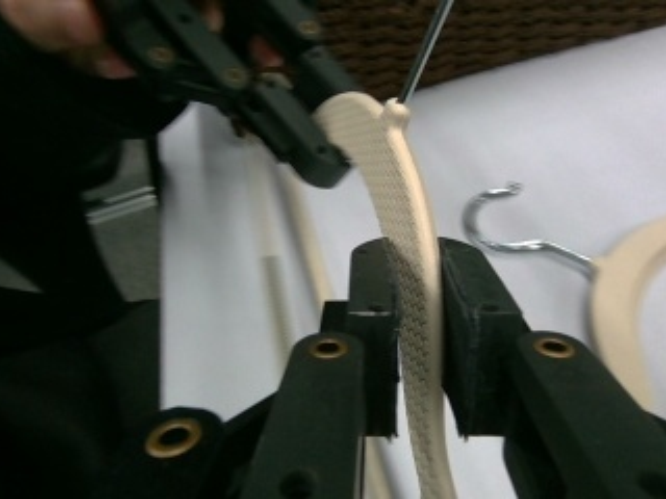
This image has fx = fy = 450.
The z-distance from the camera to pixel x=211, y=300 is 10.5 inches.
Seen from the camera, pixel x=319, y=248 lies at a depth of 10.8 inches.
Pixel x=446, y=314 appears at a camera distance of 3.4 inches.
distance from pixel x=542, y=310 to pixel x=352, y=354 is roughly 7.1 inches
